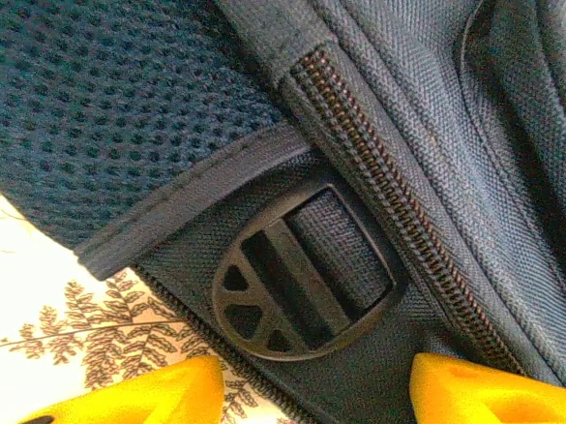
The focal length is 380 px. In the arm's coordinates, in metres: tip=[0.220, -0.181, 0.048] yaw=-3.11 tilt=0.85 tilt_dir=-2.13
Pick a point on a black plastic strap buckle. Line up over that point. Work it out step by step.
Black plastic strap buckle: at (301, 285)
Going straight down, the gripper lands at: (320, 370)
Offset right in the image ≈ -0.012 m
Offset up in the image ≈ 0.019 m
Image right, in the arm's axes = (cos(yaw), sin(yaw)) = (cos(-3.11), sin(-3.11)) = (-1.000, -0.032)
Image up, in the arm's axes = (-sin(yaw), cos(yaw)) = (0.032, -1.000)
Move = offset right × image right + offset up × image up = -0.012 × (-1.000, -0.032) + 0.019 × (0.032, -1.000) = (0.013, -0.019) m
Target = tip + move = (0.220, -0.181) + (0.013, -0.019) = (0.233, -0.200) m
Distance to move = √(0.013² + (-0.019)²) = 0.023 m
Already lined up (within 0.02 m)? 0.023 ≥ 0.02, so no
